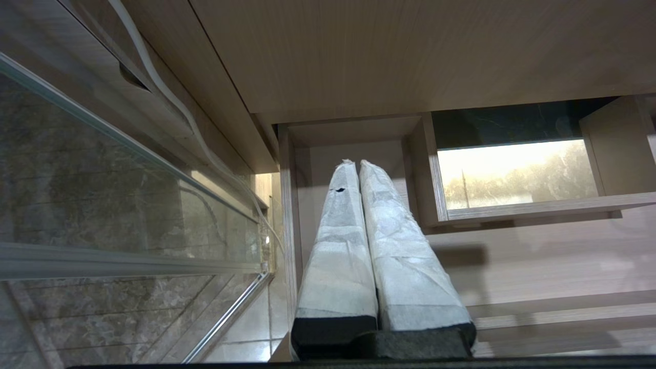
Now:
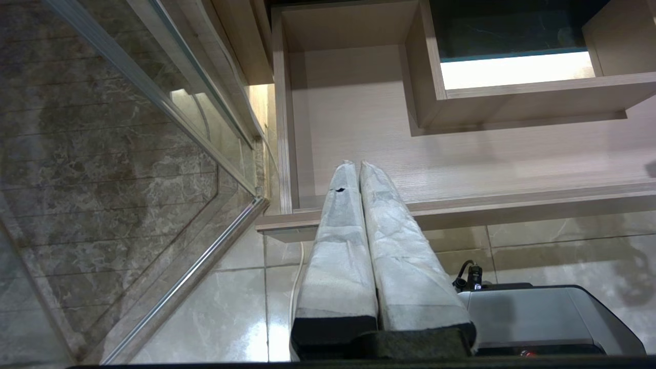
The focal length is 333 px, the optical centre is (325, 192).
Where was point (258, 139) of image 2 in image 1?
[263, 211]
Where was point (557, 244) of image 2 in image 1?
hidden
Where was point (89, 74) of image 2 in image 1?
[99, 141]
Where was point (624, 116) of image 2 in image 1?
[619, 215]
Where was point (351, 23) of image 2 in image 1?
[357, 130]
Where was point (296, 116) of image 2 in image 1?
[303, 213]
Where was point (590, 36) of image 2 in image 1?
[587, 132]
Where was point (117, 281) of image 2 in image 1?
[126, 355]
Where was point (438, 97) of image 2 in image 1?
[440, 217]
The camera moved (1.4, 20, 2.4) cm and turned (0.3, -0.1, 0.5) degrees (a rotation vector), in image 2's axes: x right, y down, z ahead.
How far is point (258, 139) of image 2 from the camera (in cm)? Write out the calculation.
Same point in image 1: (263, 211)
Lens distortion: small
Without the rotation = (263, 211) rotated by (-0.3, 0.1, -0.5) degrees = (264, 213)
Disparity in y = 213 − 139 = 74 px
Pixels from centre = 213 − 192 = 21 px
Depth = (focal length × move down − pixels from centre × move ahead) ÷ disparity = (333 × 20 − 21 × 2.4) ÷ 74 = (6660 − 50.4) ÷ 74 = 6609.6 ÷ 74 = 89.3 cm
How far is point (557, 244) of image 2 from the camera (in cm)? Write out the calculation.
Same point in image 1: hidden, so can't triangulate
Depth by eye ≈ 85.2 cm
